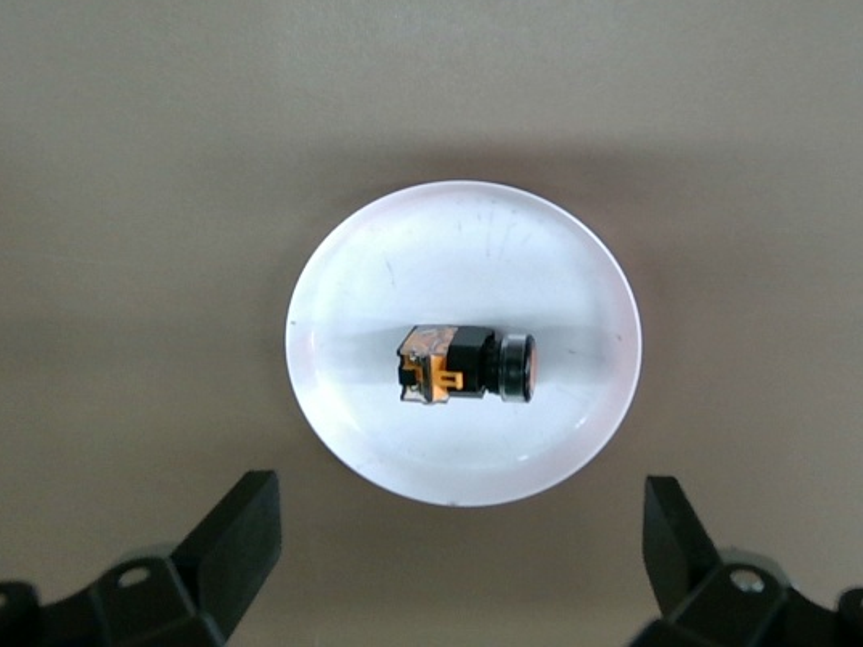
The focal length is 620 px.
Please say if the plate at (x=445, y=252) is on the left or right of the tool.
Left
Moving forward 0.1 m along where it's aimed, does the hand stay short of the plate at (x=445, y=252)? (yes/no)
Yes
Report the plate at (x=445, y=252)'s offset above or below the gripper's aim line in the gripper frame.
0.047 m up
